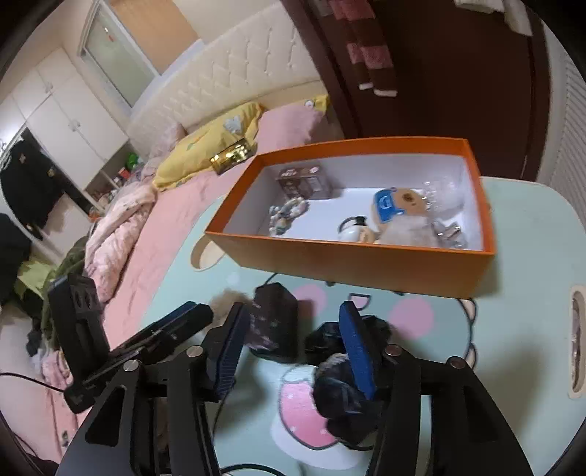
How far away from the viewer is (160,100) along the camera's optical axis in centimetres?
98.6

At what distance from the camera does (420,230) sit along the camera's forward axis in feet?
0.49

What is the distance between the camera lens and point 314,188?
0.837 ft

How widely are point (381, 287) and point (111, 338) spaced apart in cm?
77.4

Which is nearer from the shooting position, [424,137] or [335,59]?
[424,137]

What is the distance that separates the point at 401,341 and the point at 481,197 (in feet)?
0.41

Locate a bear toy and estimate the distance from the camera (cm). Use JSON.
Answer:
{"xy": [399, 204], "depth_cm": 18.1}

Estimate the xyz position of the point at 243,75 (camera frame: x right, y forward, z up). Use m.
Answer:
(-0.202, 0.716, 0.716)

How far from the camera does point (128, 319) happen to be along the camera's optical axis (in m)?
0.51

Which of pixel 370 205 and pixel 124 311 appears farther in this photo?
pixel 124 311

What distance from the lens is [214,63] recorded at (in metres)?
0.68

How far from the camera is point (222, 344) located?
0.08 metres

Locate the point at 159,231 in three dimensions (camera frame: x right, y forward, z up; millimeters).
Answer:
(-485, 717, 61)

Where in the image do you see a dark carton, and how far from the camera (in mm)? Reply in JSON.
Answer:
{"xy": [303, 182], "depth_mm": 252}

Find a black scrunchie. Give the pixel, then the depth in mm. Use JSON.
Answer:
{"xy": [344, 388], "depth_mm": 103}

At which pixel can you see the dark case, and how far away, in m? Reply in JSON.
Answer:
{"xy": [275, 318], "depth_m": 0.160}

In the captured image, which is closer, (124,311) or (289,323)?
(289,323)

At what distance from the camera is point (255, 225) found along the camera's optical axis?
0.27 meters

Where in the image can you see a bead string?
(288, 212)

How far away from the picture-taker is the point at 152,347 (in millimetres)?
120

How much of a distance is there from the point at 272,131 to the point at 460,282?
0.72 meters

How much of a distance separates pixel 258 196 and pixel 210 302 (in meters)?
0.14
